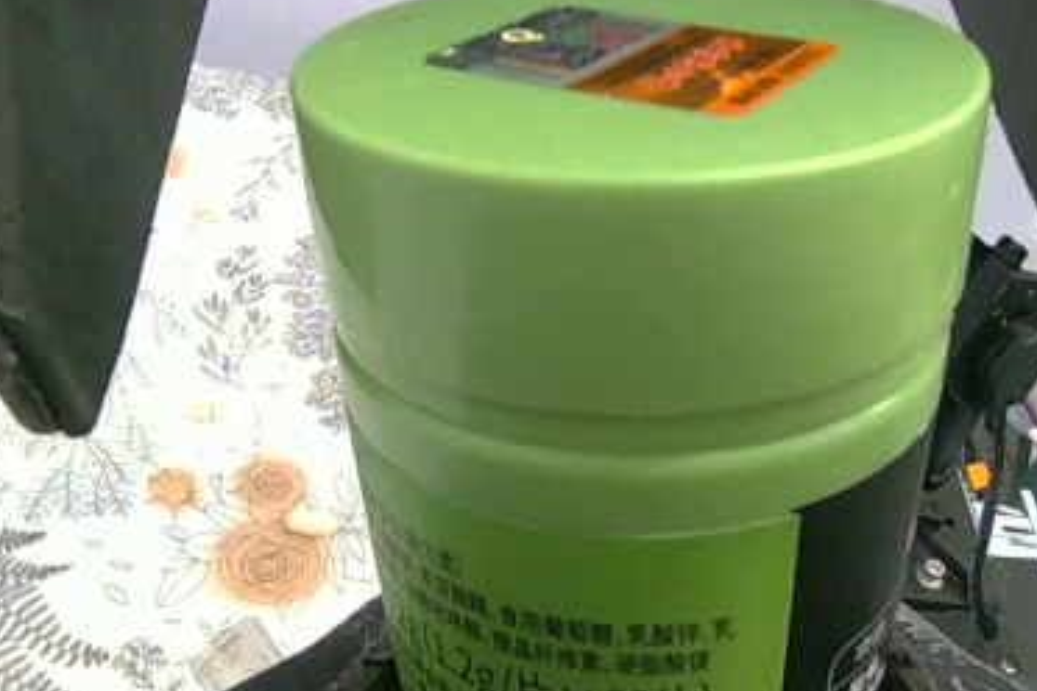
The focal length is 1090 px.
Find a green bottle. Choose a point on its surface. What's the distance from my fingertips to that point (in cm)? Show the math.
Where the fingertips would meet: at (639, 597), depth ≈ 14.9 cm
Green bottle: at (645, 221), depth ≈ 6.0 cm
Forward = object depth − fingertip depth = 6.0 − 14.9 = -8.9 cm
Right of the fingertips ≈ 0.1 cm
Down from the fingertips ≈ -3.2 cm
Distance = √(forward² + right² + down²) = √((-8.9)² + 0.1² + (-3.2)²) = 9.5 cm
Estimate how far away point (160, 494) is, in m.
0.445
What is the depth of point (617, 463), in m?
0.070
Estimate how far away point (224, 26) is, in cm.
68.8
